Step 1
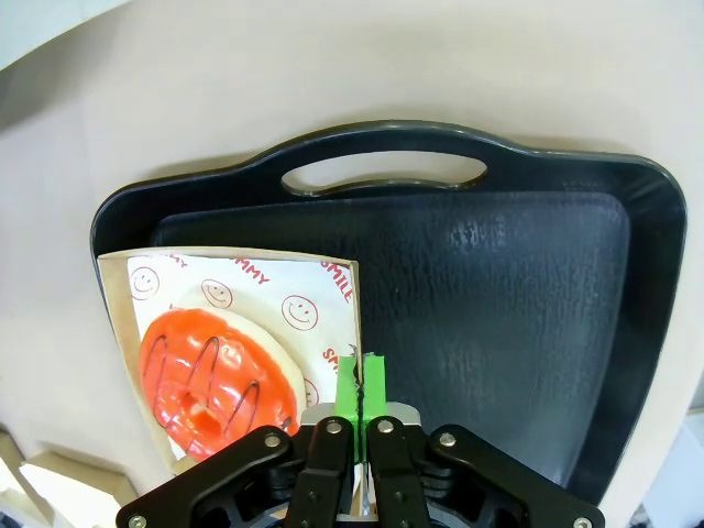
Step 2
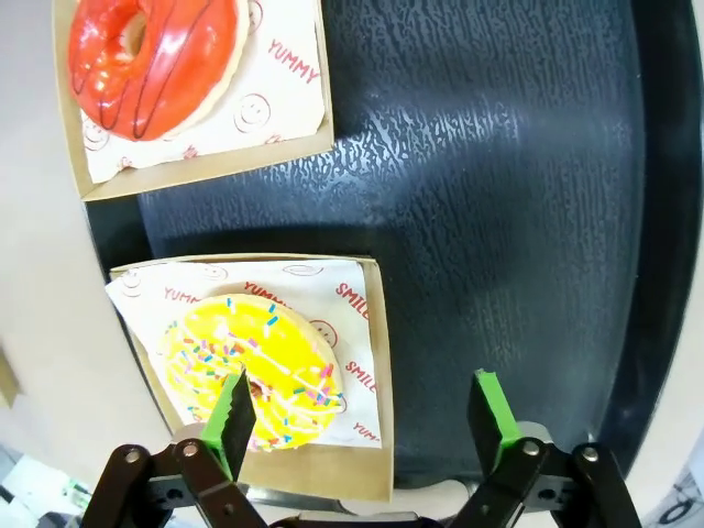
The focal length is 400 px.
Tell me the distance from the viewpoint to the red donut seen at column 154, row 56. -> 4.9 inches.
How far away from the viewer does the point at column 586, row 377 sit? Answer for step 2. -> 7.4 inches.
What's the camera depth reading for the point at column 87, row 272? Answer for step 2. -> 8.9 inches.
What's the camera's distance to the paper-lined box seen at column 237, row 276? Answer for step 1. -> 6.3 inches.
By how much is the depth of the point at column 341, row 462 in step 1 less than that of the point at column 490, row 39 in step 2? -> 1.8 inches.
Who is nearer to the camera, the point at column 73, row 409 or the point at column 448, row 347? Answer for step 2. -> The point at column 448, row 347.
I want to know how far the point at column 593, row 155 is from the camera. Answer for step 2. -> 5.7 inches.
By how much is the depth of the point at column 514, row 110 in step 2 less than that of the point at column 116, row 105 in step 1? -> 1.0 inches.
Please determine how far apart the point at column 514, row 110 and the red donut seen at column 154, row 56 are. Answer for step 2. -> 5.7 inches.
